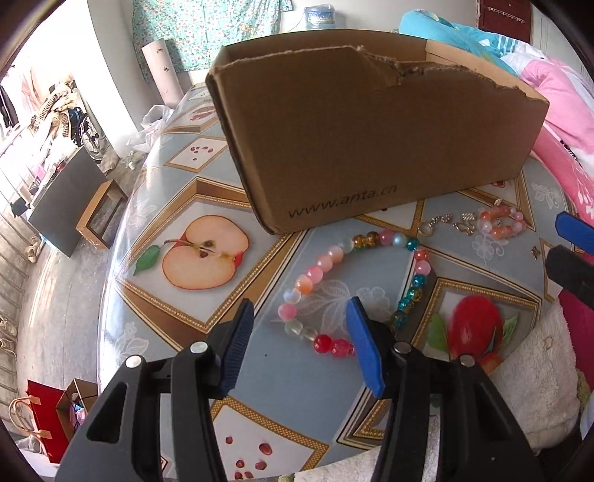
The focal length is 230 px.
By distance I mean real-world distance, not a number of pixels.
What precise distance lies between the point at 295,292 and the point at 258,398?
0.216 feet

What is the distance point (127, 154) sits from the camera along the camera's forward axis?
127.5 cm

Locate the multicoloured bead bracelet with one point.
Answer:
(356, 286)

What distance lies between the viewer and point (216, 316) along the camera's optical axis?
130mm

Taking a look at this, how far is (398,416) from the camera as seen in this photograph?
1.74 inches

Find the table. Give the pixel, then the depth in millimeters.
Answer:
(178, 192), 196 millimeters

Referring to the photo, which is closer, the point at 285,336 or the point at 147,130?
the point at 285,336

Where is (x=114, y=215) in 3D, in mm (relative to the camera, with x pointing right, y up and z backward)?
(-995, 184, -938)

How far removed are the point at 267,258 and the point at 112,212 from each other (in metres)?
1.179

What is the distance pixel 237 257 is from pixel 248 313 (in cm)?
5.6

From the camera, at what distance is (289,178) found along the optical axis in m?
0.116

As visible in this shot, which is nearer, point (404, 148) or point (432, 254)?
point (404, 148)

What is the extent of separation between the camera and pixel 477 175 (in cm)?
14.9

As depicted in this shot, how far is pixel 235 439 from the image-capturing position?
0.090m

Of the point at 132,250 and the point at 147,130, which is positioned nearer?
the point at 132,250

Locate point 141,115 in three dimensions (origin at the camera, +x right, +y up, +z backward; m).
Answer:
(-1.213, 1.041, -1.231)

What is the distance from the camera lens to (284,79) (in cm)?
7.0

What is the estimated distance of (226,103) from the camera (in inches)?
2.87

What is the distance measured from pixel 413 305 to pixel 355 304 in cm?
4.5
